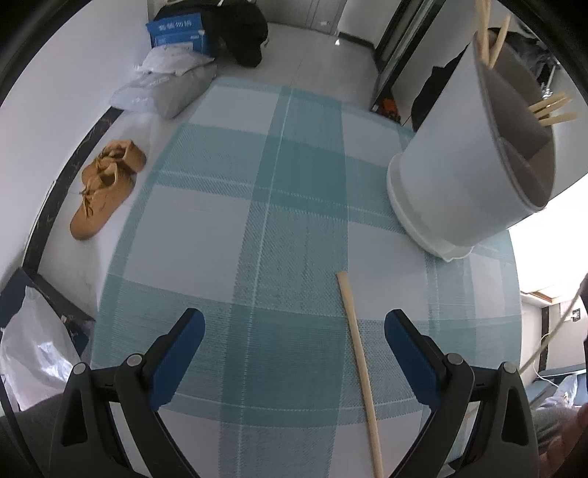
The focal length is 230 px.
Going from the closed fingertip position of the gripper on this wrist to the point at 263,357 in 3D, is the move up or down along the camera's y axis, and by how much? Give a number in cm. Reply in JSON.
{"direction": "down", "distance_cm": 2.6}

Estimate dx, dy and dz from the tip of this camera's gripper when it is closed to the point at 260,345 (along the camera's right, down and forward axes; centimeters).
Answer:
(-1.9, 2.0, -0.9)

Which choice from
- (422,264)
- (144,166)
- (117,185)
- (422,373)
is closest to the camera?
(422,373)

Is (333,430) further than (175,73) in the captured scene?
No

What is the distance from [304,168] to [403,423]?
21.2 centimetres

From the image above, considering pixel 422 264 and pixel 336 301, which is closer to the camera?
pixel 336 301

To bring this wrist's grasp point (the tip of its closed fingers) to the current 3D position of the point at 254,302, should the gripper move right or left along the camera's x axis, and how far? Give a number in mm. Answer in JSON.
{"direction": "left", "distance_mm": 23}

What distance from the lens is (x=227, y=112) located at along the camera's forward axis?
17.8 centimetres

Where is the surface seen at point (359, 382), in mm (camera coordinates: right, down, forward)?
(42, 84, 124)

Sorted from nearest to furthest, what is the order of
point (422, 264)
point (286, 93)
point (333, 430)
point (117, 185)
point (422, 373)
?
point (422, 373)
point (333, 430)
point (422, 264)
point (286, 93)
point (117, 185)

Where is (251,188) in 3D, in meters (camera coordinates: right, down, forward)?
(-0.030, -0.044, 0.155)

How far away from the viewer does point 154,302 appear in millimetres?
115

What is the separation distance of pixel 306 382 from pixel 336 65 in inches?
64.41

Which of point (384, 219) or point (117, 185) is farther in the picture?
point (117, 185)

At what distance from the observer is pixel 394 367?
13.1cm

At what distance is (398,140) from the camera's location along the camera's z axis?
22.1cm

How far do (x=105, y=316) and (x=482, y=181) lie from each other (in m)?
0.24

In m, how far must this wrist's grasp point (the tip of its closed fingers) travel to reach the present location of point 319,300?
0.02

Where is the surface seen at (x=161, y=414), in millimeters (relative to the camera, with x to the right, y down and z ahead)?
(-78, 97, 91)

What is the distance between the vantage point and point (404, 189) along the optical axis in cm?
15.5

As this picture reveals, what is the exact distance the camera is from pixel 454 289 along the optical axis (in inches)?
6.50

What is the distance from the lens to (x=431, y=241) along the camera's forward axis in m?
0.15

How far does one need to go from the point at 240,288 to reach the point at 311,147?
0.13 meters

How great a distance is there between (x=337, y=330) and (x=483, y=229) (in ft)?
0.40

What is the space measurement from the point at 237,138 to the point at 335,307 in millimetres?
152

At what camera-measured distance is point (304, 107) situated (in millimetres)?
203

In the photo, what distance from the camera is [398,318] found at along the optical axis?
0.305 ft
